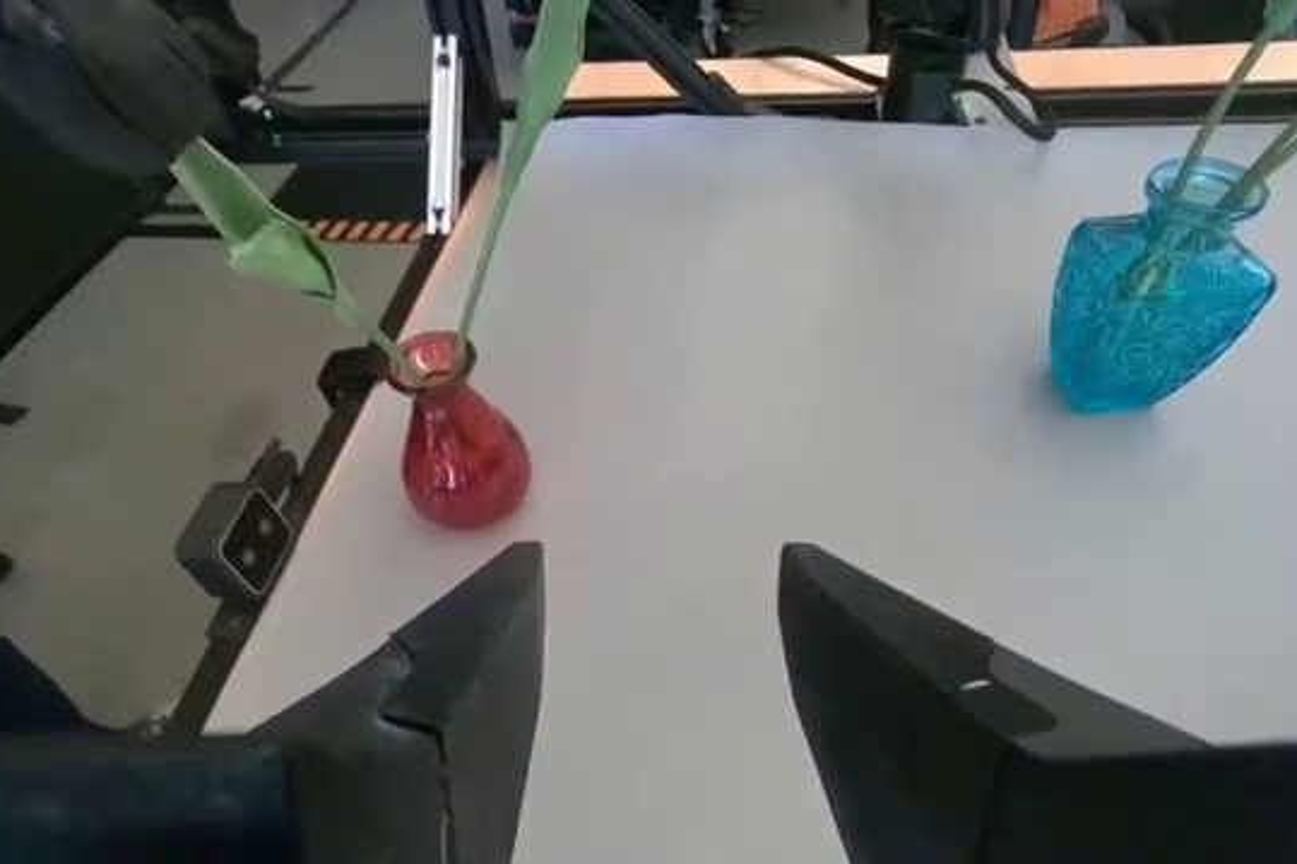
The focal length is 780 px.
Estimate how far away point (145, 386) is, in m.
1.799
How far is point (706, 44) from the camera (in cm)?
262.4
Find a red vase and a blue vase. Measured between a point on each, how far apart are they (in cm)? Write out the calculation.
Red vase: at (463, 451), depth ≈ 39.5 cm
Blue vase: at (1161, 285), depth ≈ 36.2 cm
Offset in the image plane ≈ 34.1 cm
Depth offset = 39.5 - 36.2 = 3.3 cm
Distance = sqrt(offset in the image plane^2 + depth offset^2) = sqrt(34.1^2 + 3.3^2) = 34.3 cm
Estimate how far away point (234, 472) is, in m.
1.584
